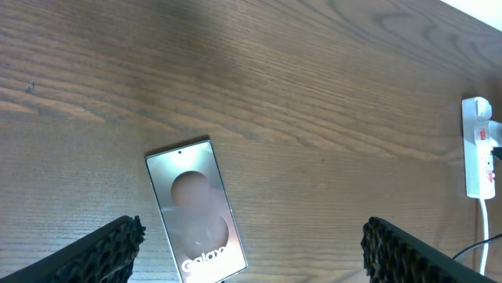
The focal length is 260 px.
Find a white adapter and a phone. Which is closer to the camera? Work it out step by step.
White adapter: at (481, 129), depth ≈ 48.8 cm
Phone: at (187, 183), depth ≈ 28.7 cm
Compare the depths: 28.7 < 48.8
Answer: phone
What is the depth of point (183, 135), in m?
0.300
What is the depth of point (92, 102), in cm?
26.5
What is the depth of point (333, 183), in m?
0.383
